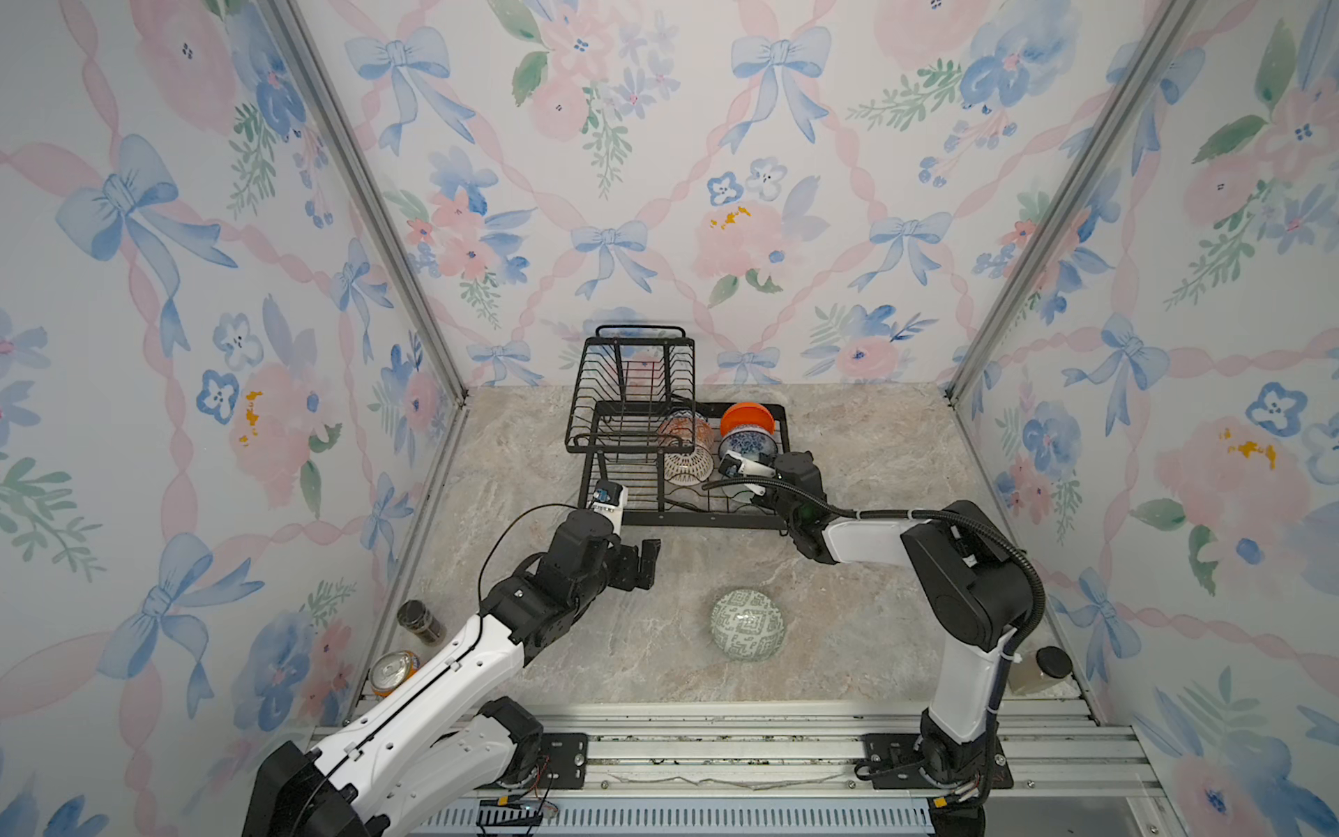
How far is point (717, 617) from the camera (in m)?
0.856
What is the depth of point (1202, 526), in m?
0.676
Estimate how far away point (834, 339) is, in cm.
116.0
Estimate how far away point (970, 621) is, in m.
0.506
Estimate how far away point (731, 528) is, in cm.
99.0
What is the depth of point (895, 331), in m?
1.144
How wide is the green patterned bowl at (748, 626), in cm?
11.1
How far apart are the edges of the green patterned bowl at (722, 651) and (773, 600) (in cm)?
11.6
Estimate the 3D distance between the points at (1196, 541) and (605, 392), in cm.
87.2
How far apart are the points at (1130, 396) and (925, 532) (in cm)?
52.7
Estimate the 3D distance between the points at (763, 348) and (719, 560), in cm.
49.7
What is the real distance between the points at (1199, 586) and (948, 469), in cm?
45.0
